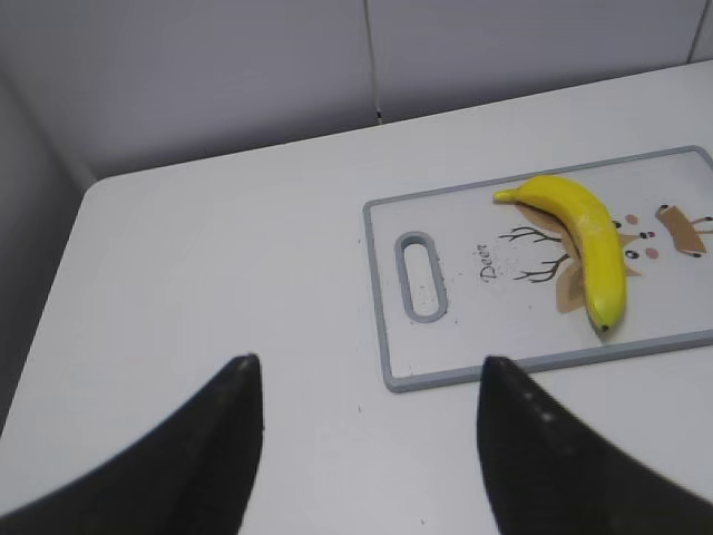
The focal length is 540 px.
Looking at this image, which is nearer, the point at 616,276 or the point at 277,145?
the point at 616,276

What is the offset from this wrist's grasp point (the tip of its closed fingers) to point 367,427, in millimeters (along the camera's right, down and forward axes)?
(3, 110, 324)

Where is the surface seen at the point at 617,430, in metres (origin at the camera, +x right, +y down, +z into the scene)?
(0.192, 0.134, 0.412)

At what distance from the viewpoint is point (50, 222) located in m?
0.711

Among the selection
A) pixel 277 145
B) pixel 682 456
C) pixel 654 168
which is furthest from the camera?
pixel 277 145

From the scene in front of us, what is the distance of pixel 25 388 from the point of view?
20.54 inches

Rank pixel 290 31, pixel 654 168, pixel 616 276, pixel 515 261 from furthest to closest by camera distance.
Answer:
pixel 290 31
pixel 654 168
pixel 515 261
pixel 616 276

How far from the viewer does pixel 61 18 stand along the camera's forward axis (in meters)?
0.609

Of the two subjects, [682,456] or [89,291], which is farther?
[89,291]

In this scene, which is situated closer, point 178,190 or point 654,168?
point 654,168

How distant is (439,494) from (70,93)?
2.025ft

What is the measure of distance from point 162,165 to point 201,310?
300 millimetres

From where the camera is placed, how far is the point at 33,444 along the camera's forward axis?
1.578ft

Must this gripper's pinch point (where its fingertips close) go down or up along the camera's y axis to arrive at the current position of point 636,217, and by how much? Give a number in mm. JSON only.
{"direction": "up", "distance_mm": 65}

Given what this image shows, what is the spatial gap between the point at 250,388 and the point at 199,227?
0.554 metres

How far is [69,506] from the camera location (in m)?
0.065

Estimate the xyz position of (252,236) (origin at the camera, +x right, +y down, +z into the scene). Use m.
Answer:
(-0.120, -0.016, 0.609)

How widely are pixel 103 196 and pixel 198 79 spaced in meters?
0.192

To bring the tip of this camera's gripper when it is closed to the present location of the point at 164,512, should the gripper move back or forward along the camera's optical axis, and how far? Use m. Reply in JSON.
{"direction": "back", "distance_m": 0.055}

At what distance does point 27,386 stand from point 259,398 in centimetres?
51.2

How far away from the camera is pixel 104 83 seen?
66.8cm

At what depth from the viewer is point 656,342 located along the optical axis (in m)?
0.445

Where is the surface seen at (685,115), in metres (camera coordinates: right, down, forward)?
(0.371, -0.155, 0.629)

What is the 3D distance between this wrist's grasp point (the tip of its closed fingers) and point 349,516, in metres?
0.325

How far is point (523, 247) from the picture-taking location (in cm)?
53.3

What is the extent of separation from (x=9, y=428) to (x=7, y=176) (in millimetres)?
301

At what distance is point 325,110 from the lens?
719mm
